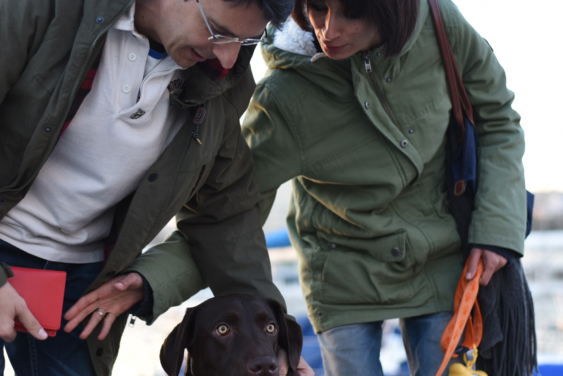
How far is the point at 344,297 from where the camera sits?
2256 millimetres

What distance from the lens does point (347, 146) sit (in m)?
2.24

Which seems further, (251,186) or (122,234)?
(251,186)

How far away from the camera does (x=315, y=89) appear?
89.8 inches

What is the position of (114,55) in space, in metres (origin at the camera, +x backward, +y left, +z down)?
(-1.63, 0.38, -0.30)

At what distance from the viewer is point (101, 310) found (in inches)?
71.7

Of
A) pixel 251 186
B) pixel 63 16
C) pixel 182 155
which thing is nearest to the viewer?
pixel 63 16

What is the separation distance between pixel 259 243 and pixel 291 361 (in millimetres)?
372

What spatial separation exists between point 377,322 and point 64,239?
3.35 feet

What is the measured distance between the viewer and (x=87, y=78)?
5.18 feet

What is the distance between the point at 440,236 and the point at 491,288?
224 millimetres

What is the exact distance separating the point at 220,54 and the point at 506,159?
3.43 feet

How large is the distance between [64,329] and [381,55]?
1168 mm

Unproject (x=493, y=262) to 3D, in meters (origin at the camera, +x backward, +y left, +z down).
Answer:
(-2.19, -0.63, 0.22)

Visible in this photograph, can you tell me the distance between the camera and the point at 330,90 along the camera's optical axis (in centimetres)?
225

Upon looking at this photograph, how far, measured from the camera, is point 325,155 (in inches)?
88.4

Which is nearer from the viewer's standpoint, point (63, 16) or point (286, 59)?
point (63, 16)

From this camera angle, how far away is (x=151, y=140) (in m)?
1.75

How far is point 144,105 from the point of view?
1.67m

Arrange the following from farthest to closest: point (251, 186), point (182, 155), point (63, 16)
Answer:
point (251, 186), point (182, 155), point (63, 16)

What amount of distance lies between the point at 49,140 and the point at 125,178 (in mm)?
246

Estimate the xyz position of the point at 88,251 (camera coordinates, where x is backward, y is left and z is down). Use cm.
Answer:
(-189, 51, 17)
